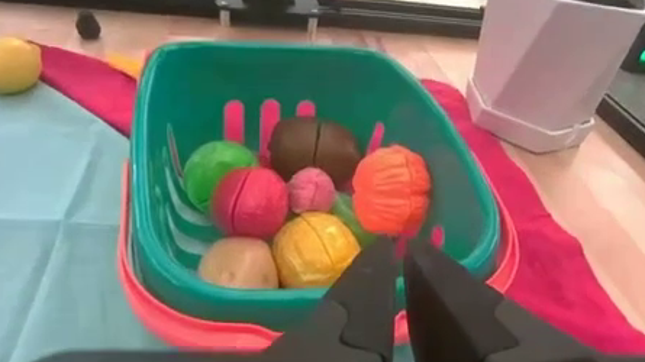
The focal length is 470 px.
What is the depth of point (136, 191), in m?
0.184
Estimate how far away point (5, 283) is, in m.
0.252
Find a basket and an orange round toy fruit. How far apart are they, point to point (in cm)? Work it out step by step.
Basket: pixel (218, 93), depth ≈ 33.2 cm
Orange round toy fruit: pixel (392, 174), depth ≈ 26.0 cm
Difference in the image plane ≈ 13.1 cm
Depth difference = 33.2 - 26.0 = 7.2 cm
Straight-line distance = √(difference in the image plane² + depth difference²) = √(13.1² + 7.2²) = 14.9 cm
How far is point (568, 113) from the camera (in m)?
0.436
